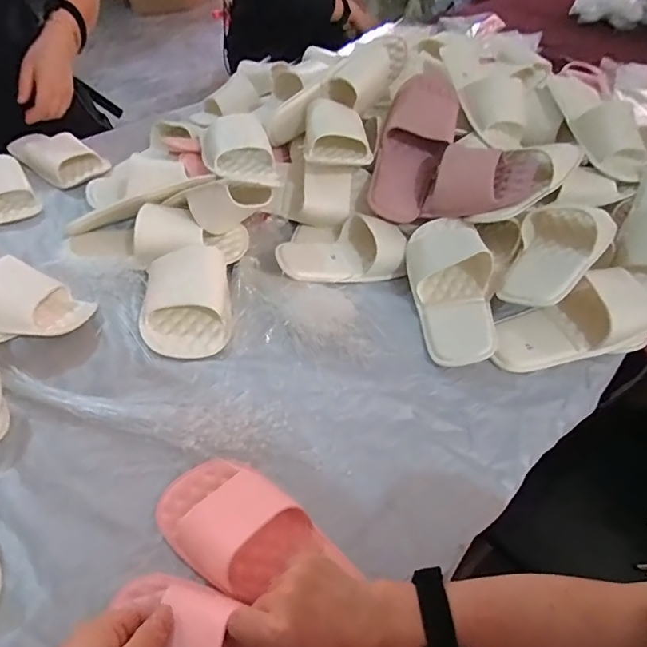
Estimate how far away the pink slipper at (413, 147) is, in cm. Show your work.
Edges: (442, 73), (381, 218)
Physical size across the line of sight ≈ 23.3 cm
Size in the image = √((442 − 381)² + (218 − 73)²) = 157 px
Focal length ≈ 470 px
Distance from the camera = focal length × physical size / size in the image = 470 × 23.3 / 157 = 69.8 cm
